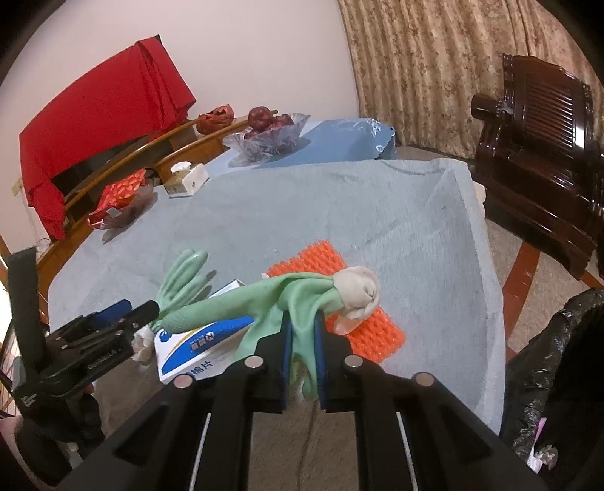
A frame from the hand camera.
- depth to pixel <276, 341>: 92 mm
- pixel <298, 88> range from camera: 1640 mm
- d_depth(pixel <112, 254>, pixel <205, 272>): 150 mm
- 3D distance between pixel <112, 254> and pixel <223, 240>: 372 mm
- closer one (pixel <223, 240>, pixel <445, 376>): Pixel <445, 376>
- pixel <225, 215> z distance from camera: 391 mm
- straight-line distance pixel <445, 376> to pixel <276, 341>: 124 mm
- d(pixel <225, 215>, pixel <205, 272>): 140 mm
